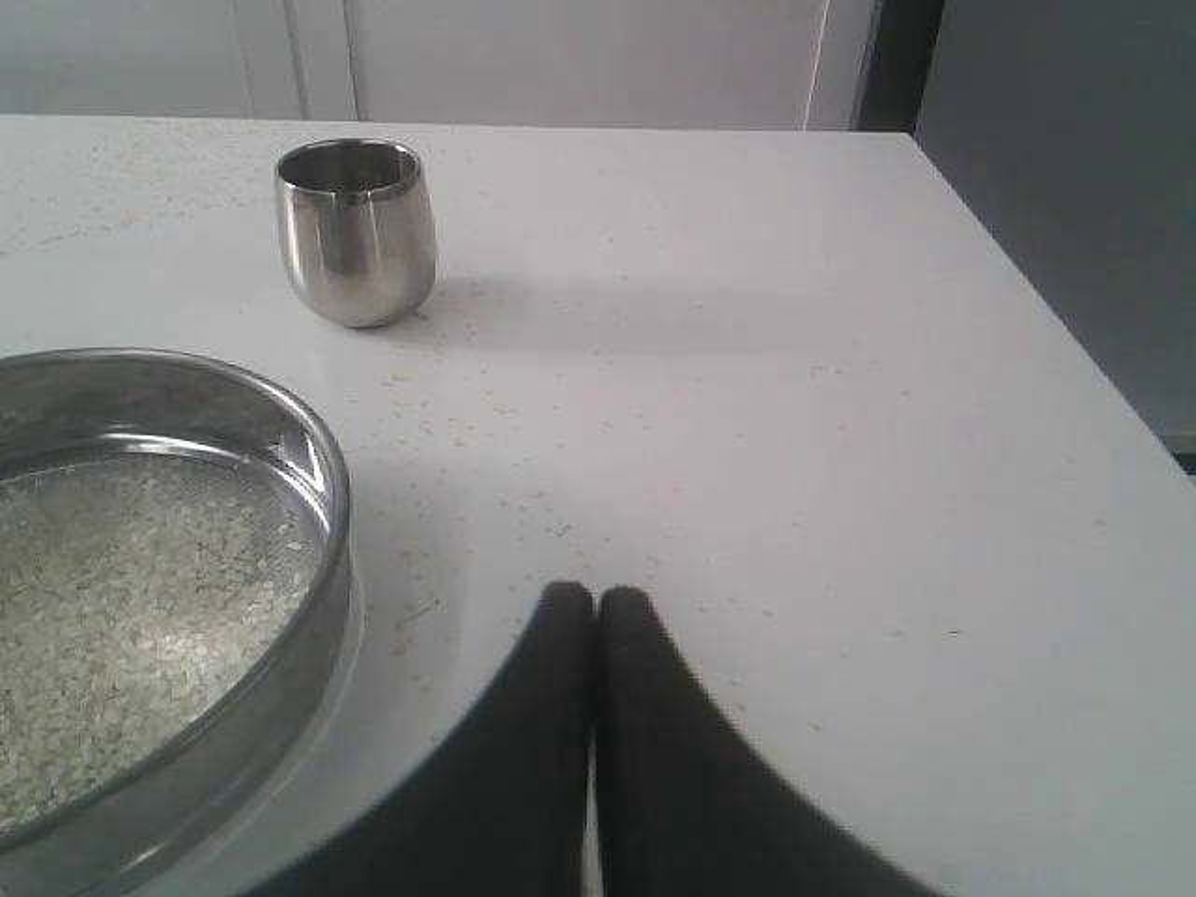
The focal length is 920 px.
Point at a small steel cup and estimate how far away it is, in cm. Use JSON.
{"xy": [355, 210], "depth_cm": 43.0}
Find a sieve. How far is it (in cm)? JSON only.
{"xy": [176, 490], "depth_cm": 37.3}
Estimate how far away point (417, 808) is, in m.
0.07
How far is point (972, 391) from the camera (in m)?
0.43
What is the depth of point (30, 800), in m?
0.27
